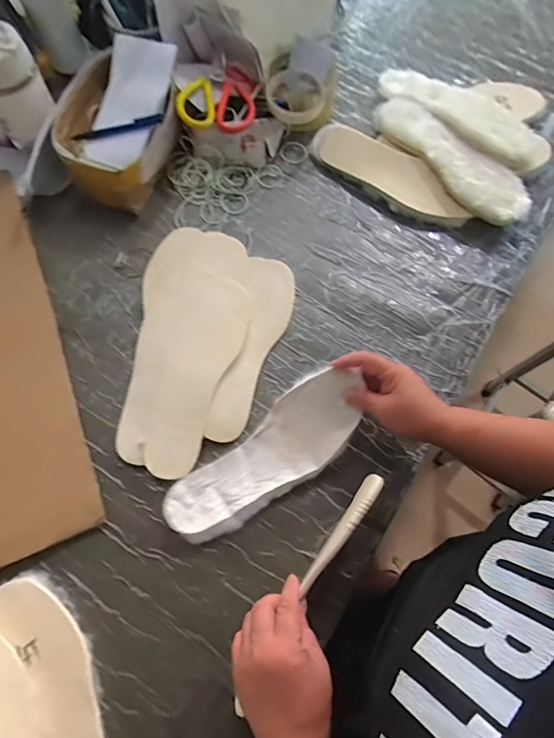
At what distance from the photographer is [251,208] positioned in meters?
0.682

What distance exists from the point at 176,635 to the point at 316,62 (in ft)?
2.509

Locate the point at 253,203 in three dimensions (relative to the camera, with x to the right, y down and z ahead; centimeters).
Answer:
(-3.6, -24.8, 68.5)

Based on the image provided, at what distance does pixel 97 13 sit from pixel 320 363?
2.003ft

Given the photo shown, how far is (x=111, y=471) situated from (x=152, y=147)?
0.433m

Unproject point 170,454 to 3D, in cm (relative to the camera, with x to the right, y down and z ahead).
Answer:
(-12.6, 10.2, 54.2)

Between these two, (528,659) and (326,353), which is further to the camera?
(326,353)

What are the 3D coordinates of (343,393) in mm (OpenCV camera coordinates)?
(76, 28, 524)

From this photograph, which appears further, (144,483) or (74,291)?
(74,291)

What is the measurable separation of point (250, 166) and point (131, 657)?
66.1 centimetres

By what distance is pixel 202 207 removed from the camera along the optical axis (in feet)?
2.224

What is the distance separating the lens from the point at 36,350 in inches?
23.02

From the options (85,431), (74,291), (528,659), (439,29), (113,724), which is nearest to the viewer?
(528,659)

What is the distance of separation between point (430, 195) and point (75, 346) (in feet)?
1.802

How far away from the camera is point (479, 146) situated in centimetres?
65.6

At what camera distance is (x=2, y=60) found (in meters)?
0.561

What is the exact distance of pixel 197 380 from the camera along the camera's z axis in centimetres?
56.9

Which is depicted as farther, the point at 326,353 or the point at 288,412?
the point at 326,353

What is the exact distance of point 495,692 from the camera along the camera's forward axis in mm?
233

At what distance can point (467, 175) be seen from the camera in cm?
64.9

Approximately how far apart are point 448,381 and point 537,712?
0.415 m

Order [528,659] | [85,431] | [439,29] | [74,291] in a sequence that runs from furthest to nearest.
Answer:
[439,29] > [74,291] > [85,431] > [528,659]

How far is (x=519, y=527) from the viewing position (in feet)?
0.997
